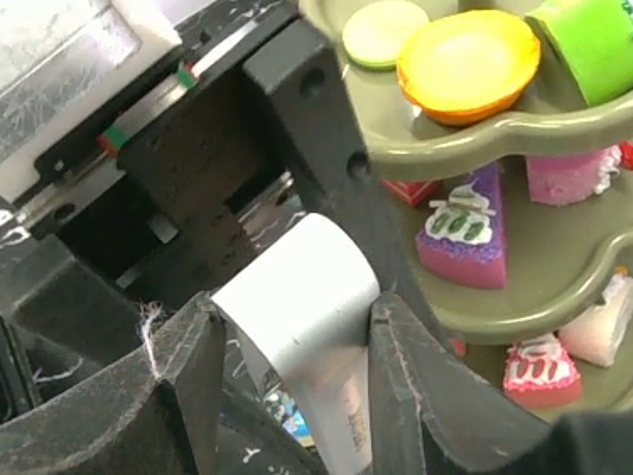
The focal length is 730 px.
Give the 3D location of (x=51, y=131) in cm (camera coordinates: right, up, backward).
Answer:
(-5.6, 2.3, -15.5)

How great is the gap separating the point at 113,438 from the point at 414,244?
1.181 feet

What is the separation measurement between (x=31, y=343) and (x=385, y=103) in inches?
18.01

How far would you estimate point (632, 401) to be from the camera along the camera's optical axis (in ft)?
1.521

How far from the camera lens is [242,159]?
0.212m

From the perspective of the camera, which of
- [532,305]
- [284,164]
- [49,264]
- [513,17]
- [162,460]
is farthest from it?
[532,305]

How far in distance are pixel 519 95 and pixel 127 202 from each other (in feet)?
0.586

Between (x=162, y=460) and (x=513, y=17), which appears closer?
(x=162, y=460)

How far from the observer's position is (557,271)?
398mm

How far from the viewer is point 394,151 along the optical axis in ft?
1.039

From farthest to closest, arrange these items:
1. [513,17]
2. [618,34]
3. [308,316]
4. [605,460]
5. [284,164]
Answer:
[513,17], [618,34], [284,164], [308,316], [605,460]

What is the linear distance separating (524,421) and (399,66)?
0.863 feet

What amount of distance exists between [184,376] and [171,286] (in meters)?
0.121

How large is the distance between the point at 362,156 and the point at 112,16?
0.088m

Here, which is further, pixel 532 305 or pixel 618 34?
pixel 532 305

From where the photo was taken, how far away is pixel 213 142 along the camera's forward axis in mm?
198

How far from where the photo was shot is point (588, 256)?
397mm

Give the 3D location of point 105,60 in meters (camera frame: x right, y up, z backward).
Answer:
(-0.042, 0.035, -0.146)

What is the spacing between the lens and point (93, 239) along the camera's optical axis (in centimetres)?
19.6

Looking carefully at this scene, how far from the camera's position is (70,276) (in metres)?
0.172

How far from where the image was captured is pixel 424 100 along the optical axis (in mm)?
309

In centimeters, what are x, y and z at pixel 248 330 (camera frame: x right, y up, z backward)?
(-1.2, -1.6, -13.1)

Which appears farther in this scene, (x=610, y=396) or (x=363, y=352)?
(x=610, y=396)
